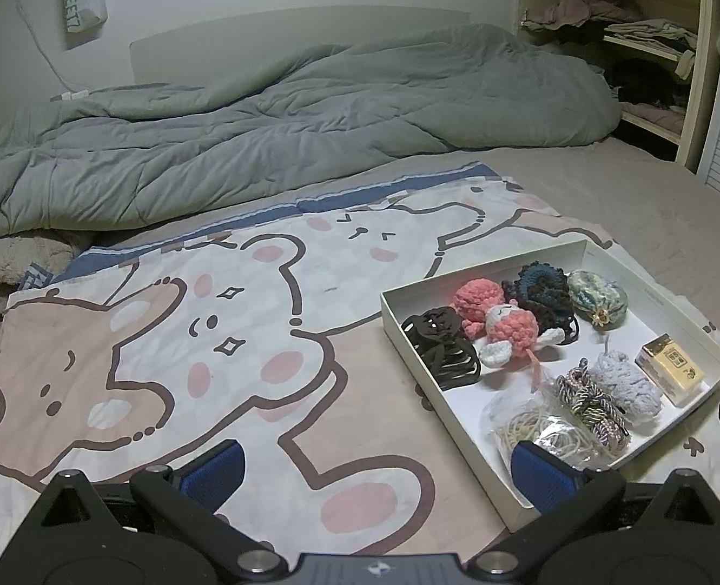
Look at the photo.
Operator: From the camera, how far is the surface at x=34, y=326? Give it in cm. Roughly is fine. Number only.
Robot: 48
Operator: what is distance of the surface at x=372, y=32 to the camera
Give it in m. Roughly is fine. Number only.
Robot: 1.17
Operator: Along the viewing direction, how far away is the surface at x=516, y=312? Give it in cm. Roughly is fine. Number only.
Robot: 38
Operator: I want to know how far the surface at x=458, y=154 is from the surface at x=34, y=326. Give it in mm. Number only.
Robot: 947
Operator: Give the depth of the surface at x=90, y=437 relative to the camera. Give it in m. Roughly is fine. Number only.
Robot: 0.35
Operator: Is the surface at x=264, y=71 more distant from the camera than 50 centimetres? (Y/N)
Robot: Y.
